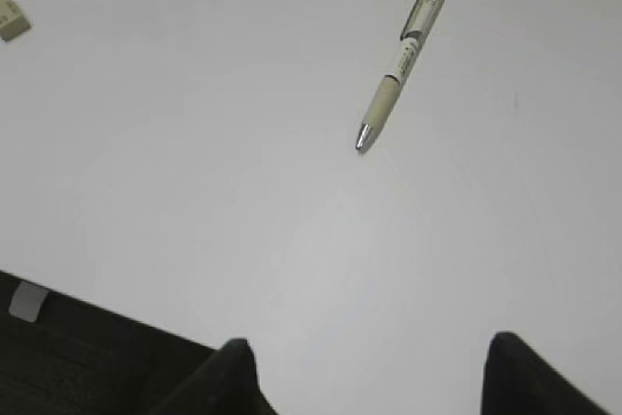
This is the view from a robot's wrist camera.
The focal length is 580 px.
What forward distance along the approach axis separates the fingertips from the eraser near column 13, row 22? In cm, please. 33.6 centimeters
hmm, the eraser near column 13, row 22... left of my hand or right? Left
